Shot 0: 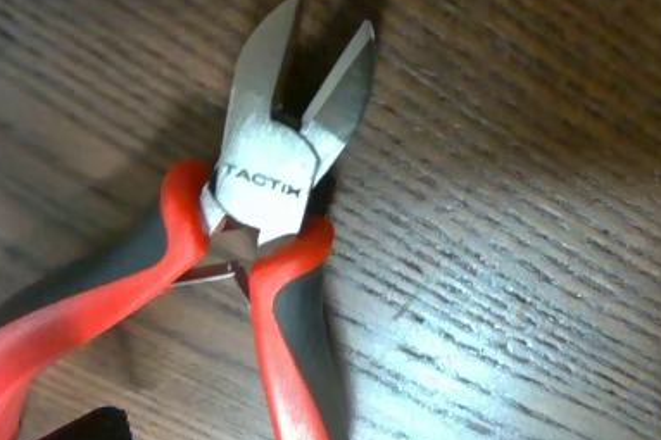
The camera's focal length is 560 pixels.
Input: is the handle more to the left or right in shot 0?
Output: left
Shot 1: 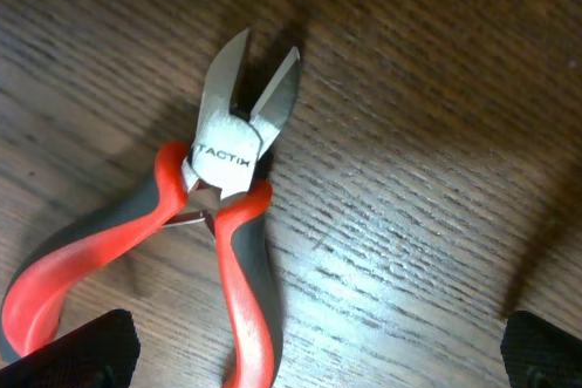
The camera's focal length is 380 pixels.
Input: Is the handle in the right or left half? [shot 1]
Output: left
